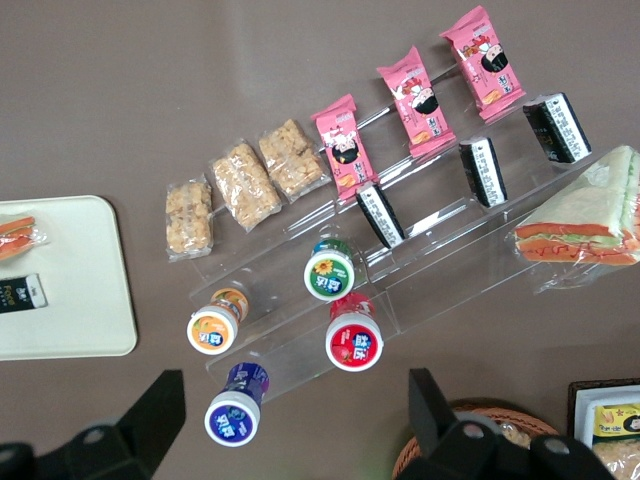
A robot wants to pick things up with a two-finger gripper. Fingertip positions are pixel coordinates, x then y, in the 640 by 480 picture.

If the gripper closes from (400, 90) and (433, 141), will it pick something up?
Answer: No

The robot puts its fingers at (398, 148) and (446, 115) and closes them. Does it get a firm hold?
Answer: Yes

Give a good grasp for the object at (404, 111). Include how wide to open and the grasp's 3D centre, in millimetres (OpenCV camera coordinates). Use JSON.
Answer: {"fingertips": [[389, 122], [437, 96]], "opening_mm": 69, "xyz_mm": [116, -172, 502]}

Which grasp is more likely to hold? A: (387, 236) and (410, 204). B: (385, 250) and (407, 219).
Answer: B

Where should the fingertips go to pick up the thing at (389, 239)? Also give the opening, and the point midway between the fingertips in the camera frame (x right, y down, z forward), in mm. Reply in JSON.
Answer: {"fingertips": [[360, 224], [398, 203]], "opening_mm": 51, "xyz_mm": [65, -31, 458]}

